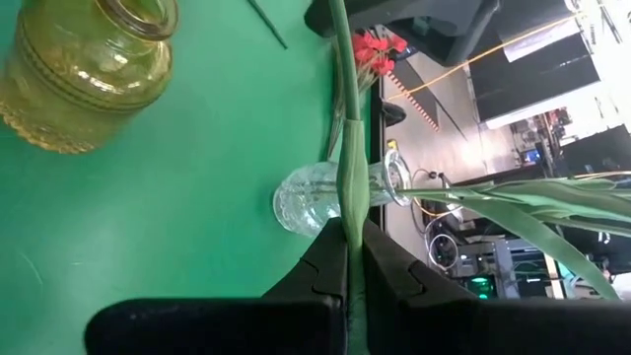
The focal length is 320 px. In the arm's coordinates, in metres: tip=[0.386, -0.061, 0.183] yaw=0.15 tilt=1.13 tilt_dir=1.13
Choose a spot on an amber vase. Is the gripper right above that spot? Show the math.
Amber vase: at (86, 74)
Spot straight below the gripper: (128, 289)
Offset right in the image ≈ -0.077 m
Offset up in the image ≈ 0.072 m
Image right, in the arm's axes = (cos(yaw), sin(yaw)) = (cos(0.15), sin(0.15)) = (0.989, 0.149)
Image up, in the arm's axes = (-sin(yaw), cos(yaw)) = (-0.149, 0.989)
Move = offset right × image right + offset up × image up = -0.077 × (0.989, 0.149) + 0.072 × (-0.149, 0.989) = (-0.087, 0.060) m
New position = tip + move = (0.386, -0.061) + (-0.087, 0.060) = (0.299, -0.001) m
Length of the move = √((-0.087)² + 0.060²) = 0.106 m
Lined up (within 0.02 m)? 0.106 ≥ 0.02, so no
